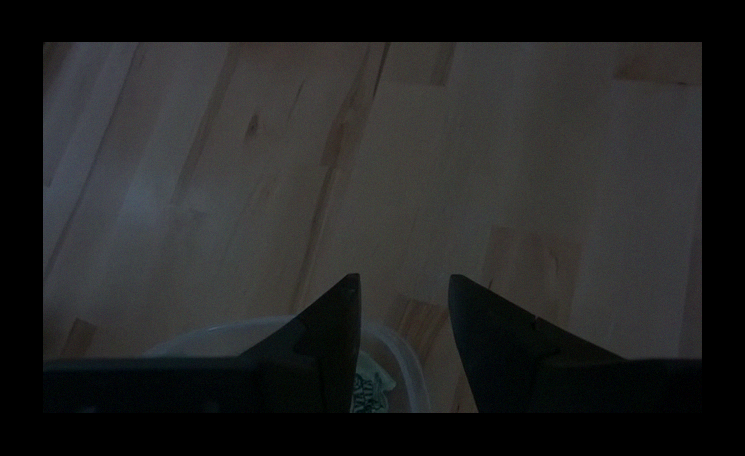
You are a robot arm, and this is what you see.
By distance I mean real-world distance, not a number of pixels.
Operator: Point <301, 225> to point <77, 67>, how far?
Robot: Close to 286 millimetres.
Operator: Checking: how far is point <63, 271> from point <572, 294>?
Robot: It's about 343 millimetres.
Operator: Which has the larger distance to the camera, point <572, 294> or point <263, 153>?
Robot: It would be point <263, 153>.
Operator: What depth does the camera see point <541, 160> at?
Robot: Close to 178 millimetres.
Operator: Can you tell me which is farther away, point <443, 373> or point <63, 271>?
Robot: Point <63, 271> is deeper.
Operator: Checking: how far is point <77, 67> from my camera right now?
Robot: The depth is 303 millimetres.
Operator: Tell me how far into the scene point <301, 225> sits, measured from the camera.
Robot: I'd estimate 207 millimetres.
